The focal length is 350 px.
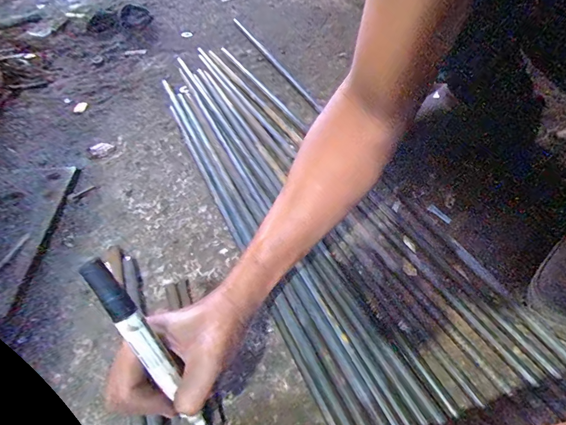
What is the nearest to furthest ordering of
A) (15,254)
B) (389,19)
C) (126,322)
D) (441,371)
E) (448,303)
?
(126,322) → (389,19) → (441,371) → (448,303) → (15,254)

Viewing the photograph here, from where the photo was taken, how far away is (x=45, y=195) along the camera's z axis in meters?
0.492

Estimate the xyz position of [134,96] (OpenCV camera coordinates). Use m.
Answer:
(-0.259, -0.208, 0.666)

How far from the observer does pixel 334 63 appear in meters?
0.662

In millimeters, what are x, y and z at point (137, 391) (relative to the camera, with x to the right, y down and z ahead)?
(-100, 126, 266)

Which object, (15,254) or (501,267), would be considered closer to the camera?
(501,267)

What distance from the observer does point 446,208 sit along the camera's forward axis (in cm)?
43.2

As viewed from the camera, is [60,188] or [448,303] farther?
[60,188]

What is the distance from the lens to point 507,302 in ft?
1.144

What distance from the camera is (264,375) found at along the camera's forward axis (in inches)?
13.13

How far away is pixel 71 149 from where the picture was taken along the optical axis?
1.880 ft

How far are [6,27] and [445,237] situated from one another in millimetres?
1077

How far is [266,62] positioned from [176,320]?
0.542 m

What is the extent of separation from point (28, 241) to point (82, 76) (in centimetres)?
41.3

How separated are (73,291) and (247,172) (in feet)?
0.764

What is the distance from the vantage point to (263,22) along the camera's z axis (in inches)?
31.35

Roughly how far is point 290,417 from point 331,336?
7.5cm

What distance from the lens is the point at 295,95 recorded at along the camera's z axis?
60.9 cm

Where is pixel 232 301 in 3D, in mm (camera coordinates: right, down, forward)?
(-41, 76, 312)

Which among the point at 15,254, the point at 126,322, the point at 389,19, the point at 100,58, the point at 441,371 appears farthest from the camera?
the point at 100,58

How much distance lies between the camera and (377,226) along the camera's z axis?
1.358ft

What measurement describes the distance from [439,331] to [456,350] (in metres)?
0.023

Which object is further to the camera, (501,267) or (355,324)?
(501,267)
